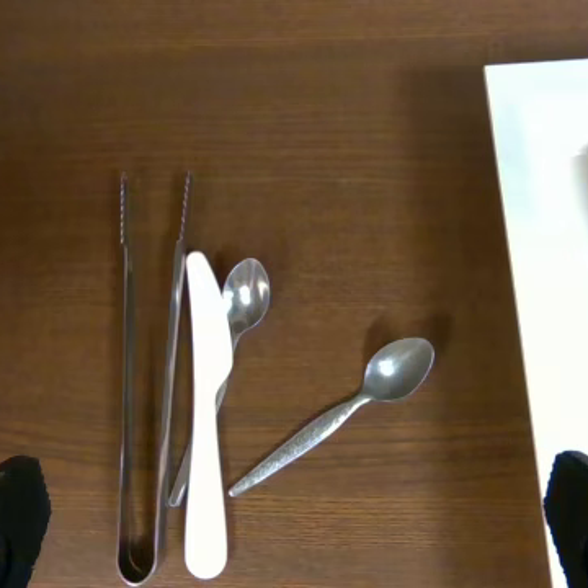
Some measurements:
<question>If the wrist rolled 180 degrees so the camera is upside down, would the white knife seen at x=209, y=325 show up to the left or right of the spoon seen at x=402, y=361?</question>
<answer>right</answer>
<question>To decrease the gap between the spoon seen at x=402, y=361 and the white knife seen at x=209, y=325 by moving only the spoon seen at x=402, y=361, do I sweep it right or left in the image?</question>
<answer>left</answer>
